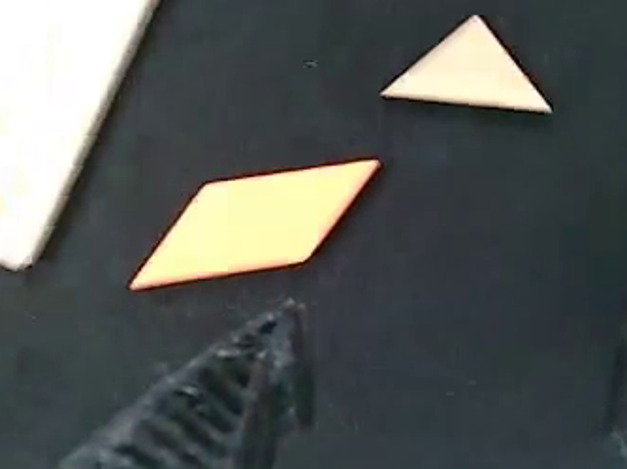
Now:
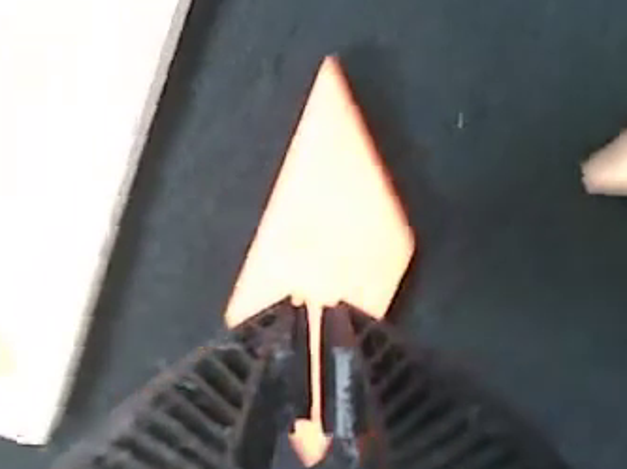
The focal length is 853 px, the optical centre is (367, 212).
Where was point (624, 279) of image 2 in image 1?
[412, 159]
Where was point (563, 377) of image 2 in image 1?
[381, 225]
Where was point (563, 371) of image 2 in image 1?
[381, 221]
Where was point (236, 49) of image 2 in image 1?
[185, 15]
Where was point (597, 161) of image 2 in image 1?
[390, 84]
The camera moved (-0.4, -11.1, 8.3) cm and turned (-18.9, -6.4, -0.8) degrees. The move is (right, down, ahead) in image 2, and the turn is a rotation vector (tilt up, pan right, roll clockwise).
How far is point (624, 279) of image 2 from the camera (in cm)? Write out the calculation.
Same point in image 1: (412, 159)
Lens distortion: small
Without the rotation = (412, 159) rotated by (18.9, 6.4, 0.8) degrees = (520, -142)
Disparity in y = -142 − 279 = -421 px
Pixels from centre = -142 − 212 = -354 px
Depth = (focal length × move down − pixels from centre × move ahead) / disparity = (853 × (-11.1) − (-354) × 8.3) / (-421) = (-9468.3 − (-2938.2)) / (-421) = -6530.1 / (-421) = 15.5 cm
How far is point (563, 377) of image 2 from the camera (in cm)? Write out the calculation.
Same point in image 1: (381, 225)
Lens distortion: small
Without the rotation = (381, 225) rotated by (18.9, 6.4, 0.8) degrees = (483, -66)
Disparity in y = -66 − 377 = -443 px
Pixels from centre = -66 − 212 = -278 px
Depth = (focal length × move down − pixels from centre × move ahead) / disparity = (853 × (-11.1) − (-278) × 8.3) / (-443) = (-9468.3 − (-2307.4)) / (-443) = -7160.9 / (-443) = 16.2 cm
